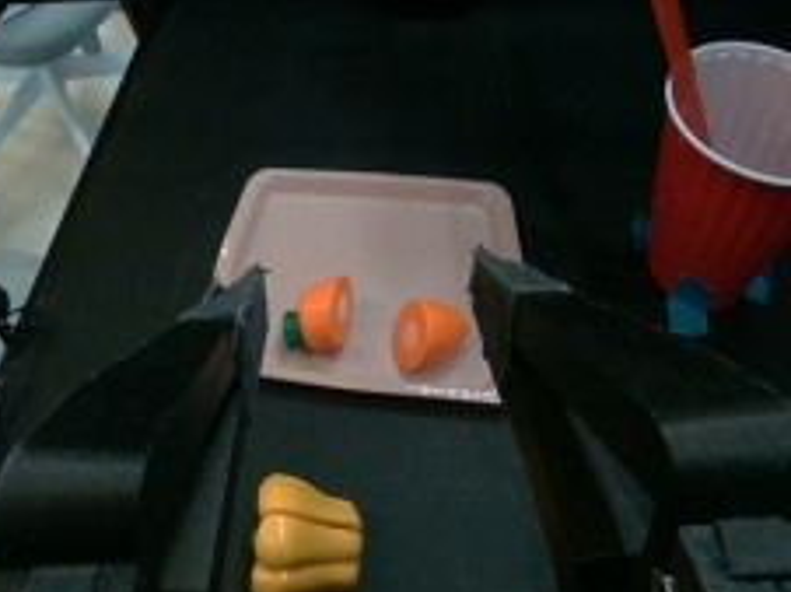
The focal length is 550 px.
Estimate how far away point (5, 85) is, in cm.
193.8
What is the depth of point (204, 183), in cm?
46.7
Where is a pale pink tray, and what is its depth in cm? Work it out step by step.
Position in the image: (397, 239)
Opposite edges: (356, 390), (377, 178)
Size in pixels = √((377 − 356)² + (390 − 178)²) = 213 px
Physical size ≈ 14.7 cm
Depth = focal length × physical size / size in pixels = 550 × 14.7 / 213 = 38.0 cm
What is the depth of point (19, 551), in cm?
6.9
